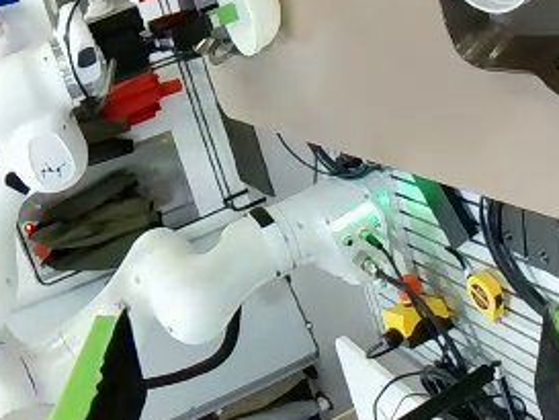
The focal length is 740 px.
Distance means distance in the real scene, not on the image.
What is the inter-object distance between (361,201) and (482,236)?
11.48 inches

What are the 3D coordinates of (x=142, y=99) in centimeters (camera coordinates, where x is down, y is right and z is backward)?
(-60.2, -76.4, -402.4)

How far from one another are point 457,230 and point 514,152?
421mm

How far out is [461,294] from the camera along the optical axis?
3.468ft

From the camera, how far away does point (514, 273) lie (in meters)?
0.879

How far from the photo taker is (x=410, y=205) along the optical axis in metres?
1.086

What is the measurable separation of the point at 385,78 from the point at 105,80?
0.341 meters

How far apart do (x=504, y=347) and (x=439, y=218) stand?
20.8cm

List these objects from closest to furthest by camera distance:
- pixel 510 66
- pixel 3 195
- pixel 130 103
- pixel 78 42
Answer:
pixel 510 66, pixel 78 42, pixel 3 195, pixel 130 103

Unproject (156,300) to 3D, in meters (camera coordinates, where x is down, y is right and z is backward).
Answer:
(0.140, -0.189, -1.127)

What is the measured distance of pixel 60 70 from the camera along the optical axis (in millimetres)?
819

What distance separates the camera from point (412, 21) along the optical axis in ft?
1.976

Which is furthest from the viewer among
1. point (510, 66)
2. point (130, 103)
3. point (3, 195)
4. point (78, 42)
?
point (130, 103)

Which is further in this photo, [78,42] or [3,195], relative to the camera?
[3,195]

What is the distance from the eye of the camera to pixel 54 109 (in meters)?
0.826

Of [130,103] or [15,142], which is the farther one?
[130,103]

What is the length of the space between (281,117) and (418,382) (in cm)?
52.9

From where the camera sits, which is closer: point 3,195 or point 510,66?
point 510,66

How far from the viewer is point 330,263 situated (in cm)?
119.0

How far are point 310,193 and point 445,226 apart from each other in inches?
11.43

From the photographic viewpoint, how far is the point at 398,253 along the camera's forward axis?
46.08 inches

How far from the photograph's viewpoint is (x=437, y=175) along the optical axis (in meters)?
0.678

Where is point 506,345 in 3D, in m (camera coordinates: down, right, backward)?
(0.193, 0.313, -0.990)
